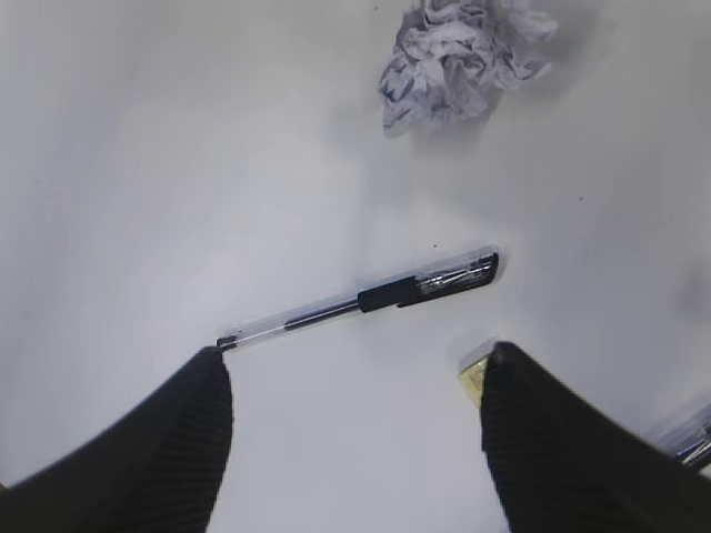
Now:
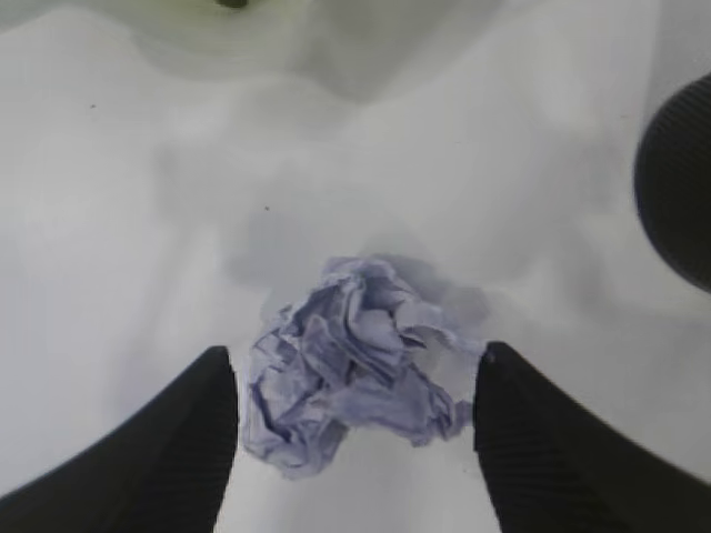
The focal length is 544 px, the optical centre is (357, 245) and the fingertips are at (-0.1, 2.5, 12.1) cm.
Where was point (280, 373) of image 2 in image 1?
[397, 72]
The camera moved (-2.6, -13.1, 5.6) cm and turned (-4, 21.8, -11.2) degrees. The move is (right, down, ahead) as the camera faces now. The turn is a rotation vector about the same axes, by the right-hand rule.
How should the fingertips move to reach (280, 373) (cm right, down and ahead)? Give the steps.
Match in image 1: (397, 72)
Lens distortion: small
Corrected for the turn = (397, 72) rotated by (4, -21.8, 11.2) degrees = (224, 13)
Shift in y = 13 - 373 = -360 px
Pixels from centre = 13 - 245 = -232 px
Depth = (focal length * move down - pixels from centre * move ahead) / shift = (544 * (-13.1) - (-232) * 5.6) / (-360) = (-7126.4 - (-1299.2)) / (-360) = -5827.2 / (-360) = 16.2 cm
Right of the camera = (x - centre x) * depth / focal length = (280 - 357) * 16.2 / 544 = -2.3 cm
Down from the camera = (y - centre y) * depth / focal length = (373 - 245) * 16.2 / 544 = 3.8 cm
From the fingertips = (right, down, depth) - fingertips = (-2.3, 3.8, 16.2) - (-0.1, 2.5, 12.1) = (-2.2, 1.3, 4.1) cm
Is that point where the fingertips would close? no
